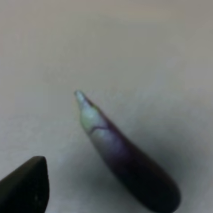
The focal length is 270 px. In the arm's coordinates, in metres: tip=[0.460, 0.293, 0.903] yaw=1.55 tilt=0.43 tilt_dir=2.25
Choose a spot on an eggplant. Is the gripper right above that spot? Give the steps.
Eggplant: at (124, 160)
Going straight down, the gripper lands at: (89, 125)
Error right in the picture ≈ 0.032 m
Error up in the picture ≈ -0.034 m
Picture right, in the arm's axes = (cos(yaw), sin(yaw)) = (cos(1.55), sin(1.55)) = (0.021, 1.000)
Picture up, in the arm's axes = (-sin(yaw), cos(yaw)) = (-1.000, 0.021)
Move = error right × picture right + error up × picture up = 0.032 × (0.021, 1.000) + (-0.034) × (-1.000, 0.021) = (0.035, 0.031) m
Target = tip + move = (0.460, 0.293) + (0.035, 0.031) = (0.495, 0.324) m
Distance to move = √(0.035² + 0.031²) = 0.047 m
Lined up (within 0.02 m)? 0.047 ≥ 0.02, so no
